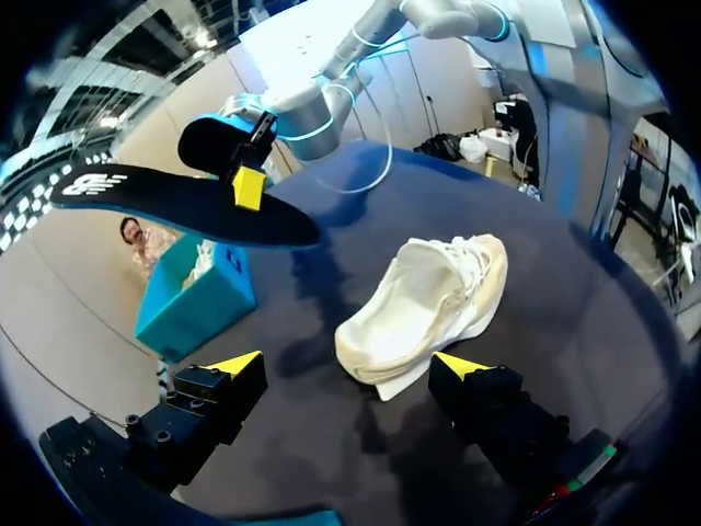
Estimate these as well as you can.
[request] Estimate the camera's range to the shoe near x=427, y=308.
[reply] 11.9 in
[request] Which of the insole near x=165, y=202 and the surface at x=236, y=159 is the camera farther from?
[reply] The surface at x=236, y=159
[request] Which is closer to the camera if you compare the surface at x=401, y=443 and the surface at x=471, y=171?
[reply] The surface at x=401, y=443
